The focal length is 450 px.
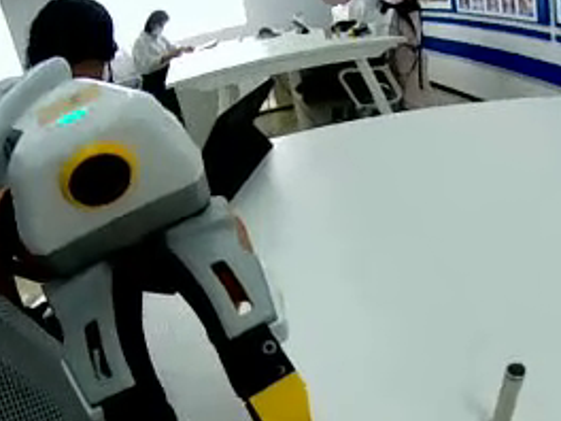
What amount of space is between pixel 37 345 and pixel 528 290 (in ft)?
1.243

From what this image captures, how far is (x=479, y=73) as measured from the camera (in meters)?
3.306

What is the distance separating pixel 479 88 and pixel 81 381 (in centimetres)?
378.7

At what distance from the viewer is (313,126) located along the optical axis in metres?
2.782

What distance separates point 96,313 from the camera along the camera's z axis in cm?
16.4

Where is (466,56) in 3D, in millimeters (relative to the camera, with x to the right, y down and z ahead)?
(1509, -1379, 3409)

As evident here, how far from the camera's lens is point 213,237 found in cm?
18.3

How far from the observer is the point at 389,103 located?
2414mm

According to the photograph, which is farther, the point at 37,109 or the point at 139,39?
the point at 139,39

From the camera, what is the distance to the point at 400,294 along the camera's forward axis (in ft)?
1.172

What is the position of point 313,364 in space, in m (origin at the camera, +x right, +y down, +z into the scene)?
(0.024, 0.109, 0.305)

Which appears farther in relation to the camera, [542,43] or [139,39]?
[139,39]

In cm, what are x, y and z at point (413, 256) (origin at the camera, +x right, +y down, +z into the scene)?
(12.3, 3.9, 40.5)

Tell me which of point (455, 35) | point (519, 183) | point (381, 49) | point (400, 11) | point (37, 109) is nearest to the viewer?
point (37, 109)

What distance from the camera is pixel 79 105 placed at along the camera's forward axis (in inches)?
5.70

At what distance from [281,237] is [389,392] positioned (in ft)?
0.780

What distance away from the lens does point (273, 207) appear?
547mm

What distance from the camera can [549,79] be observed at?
2528 millimetres

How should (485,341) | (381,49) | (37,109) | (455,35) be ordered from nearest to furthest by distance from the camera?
(37,109) → (485,341) → (381,49) → (455,35)

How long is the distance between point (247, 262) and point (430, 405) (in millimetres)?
167

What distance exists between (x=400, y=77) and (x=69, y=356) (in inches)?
102.08

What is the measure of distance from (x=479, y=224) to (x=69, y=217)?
0.399 m

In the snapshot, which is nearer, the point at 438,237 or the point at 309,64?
the point at 438,237
